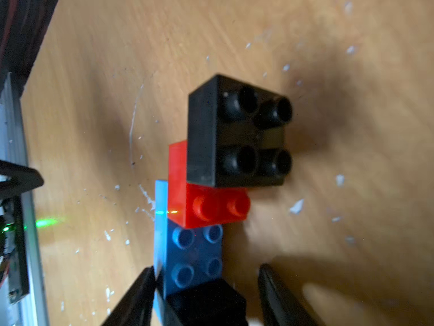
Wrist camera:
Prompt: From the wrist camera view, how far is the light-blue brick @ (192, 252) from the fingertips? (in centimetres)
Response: 1.7 cm

